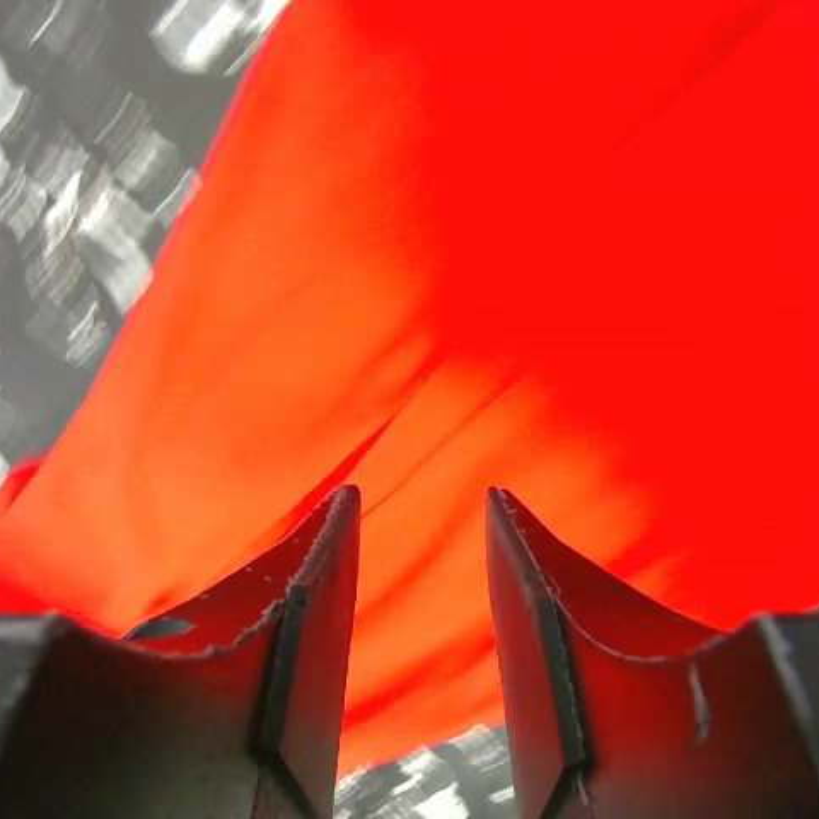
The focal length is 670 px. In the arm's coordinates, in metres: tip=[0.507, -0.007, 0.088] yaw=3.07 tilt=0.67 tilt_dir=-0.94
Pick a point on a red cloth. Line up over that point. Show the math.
Red cloth: pixel (620, 263)
Spot straight below the gripper: (524, 404)
Gap right in the picture ≈ 0.025 m
Gap up in the picture ≈ 0.045 m
Picture right, in the arm's axes = (cos(yaw), sin(yaw)) = (cos(3.07), sin(3.07)) = (-0.997, 0.072)
Picture up, in the arm's axes = (-sin(yaw), cos(yaw)) = (-0.072, -0.997)
Move = gap right × picture right + gap up × picture up = 0.025 × (-0.997, 0.072) + 0.045 × (-0.072, -0.997) = (-0.028, -0.043) m
New position = tip + move = (0.507, -0.007) + (-0.028, -0.043) = (0.479, -0.050) m
Distance to move = √((-0.028)² + (-0.043)²) = 0.051 m
Lined up to begin with (within 0.02 m)? 0.051 ≥ 0.02, so no
